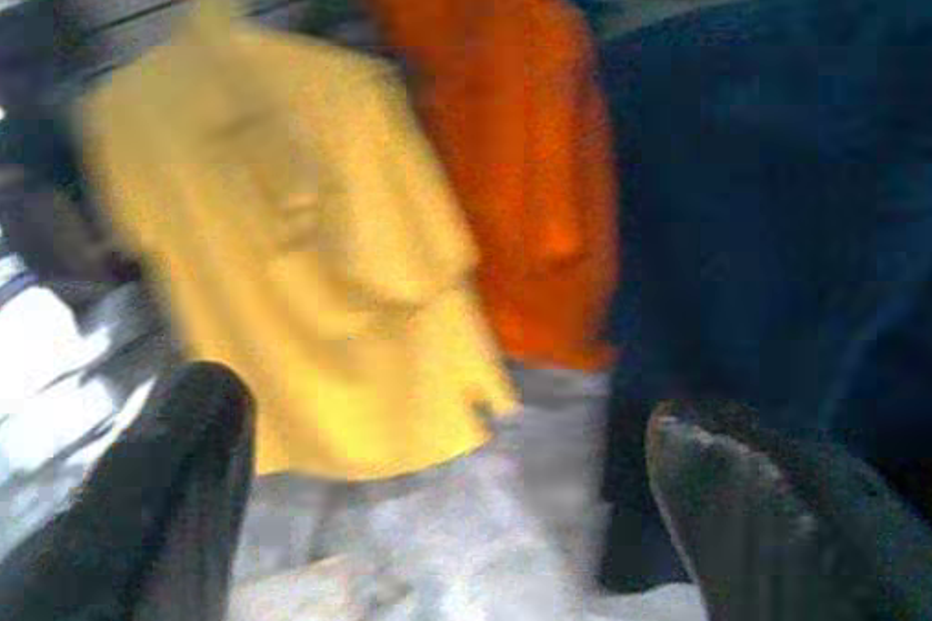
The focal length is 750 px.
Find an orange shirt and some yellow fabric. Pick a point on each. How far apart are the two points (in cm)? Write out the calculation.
Orange shirt: pixel (499, 48), depth ≈ 91.3 cm
Yellow fabric: pixel (318, 278), depth ≈ 90.8 cm
Difference across the image ≈ 36.0 cm
Depth difference = 91.3 - 90.8 = 0.5 cm
Total distance = √(difference across the image² + depth difference²) = √(36.0² + 0.5²) = 36.0 cm
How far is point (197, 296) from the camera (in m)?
0.93
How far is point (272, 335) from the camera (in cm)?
93.5
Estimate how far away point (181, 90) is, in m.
0.86
